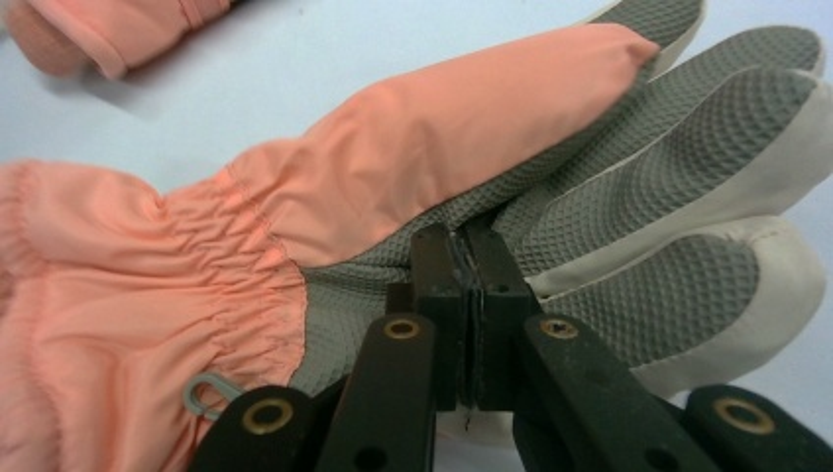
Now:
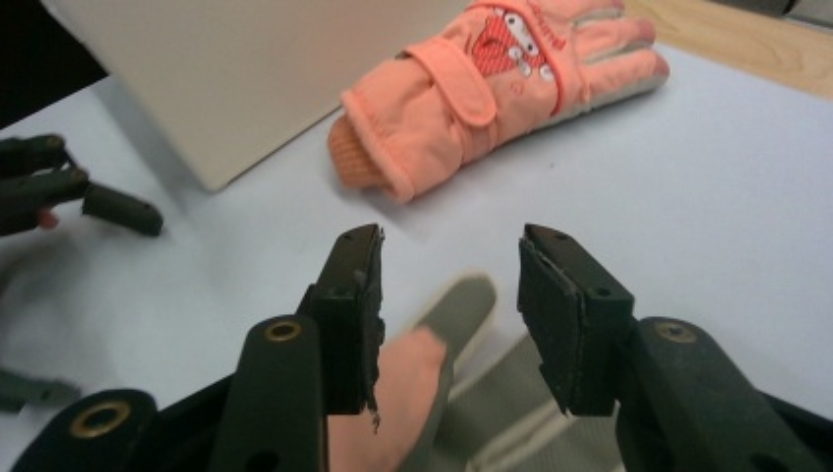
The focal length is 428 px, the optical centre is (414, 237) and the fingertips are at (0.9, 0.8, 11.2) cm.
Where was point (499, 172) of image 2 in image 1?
[243, 30]
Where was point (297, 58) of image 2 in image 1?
out of view
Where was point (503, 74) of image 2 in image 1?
out of view
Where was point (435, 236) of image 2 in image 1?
[168, 112]
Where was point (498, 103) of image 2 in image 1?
out of view
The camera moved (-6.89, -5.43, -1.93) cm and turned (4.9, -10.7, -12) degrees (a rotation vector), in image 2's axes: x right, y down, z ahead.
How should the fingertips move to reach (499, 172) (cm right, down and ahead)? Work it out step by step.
Same point in image 1: (243, 30)
Lens distortion: small
Corrected for the turn = (243, 30) rotated by (-4.9, 10.7, 12) degrees = (373, 61)
Shift in x = 373 - 499 = -126 px
Pixels from centre = 373 - 414 = -41 px
Depth = (focal length × move right - pixels from centre × move ahead) / shift = (428 × (-6.89) - (-41) × (-1.93)) / (-126) = (-2948.92 - 79.13) / (-126) = -3028.05 / (-126) = 24.0 cm
Right of the camera = (x - centre x) × depth / focal length = (499 - 414) × 24.0 / 428 = 4.8 cm
Down from the camera = (y - centre y) × depth / focal length = (172 - 237) × 24.0 / 428 = -3.6 cm
From the fingertips = (right, down, depth) - fingertips = (4.8, -3.6, 24.0) - (0.9, 0.8, 11.2) = (3.9, -4.4, 12.8) cm
Would the fingertips close on that exact spot? no
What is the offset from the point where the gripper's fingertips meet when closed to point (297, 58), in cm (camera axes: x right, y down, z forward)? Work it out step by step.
Same point in image 1: out of view, so can't triangulate
Estimated depth ≈ 25.6 cm
Right of the camera = (x - centre x) × depth / focal length = (297 - 414) × 25.6 / 428 = -7.0 cm
Down from the camera = (y - centre y) × depth / focal length = (58 - 237) × 25.6 / 428 = -10.7 cm
From the fingertips = (right, down, depth) - fingertips = (-7.0, -10.7, 25.6) - (0.9, 0.8, 11.2) = (-7.9, -11.5, 14.4) cm
Would the fingertips close on that exact spot? no
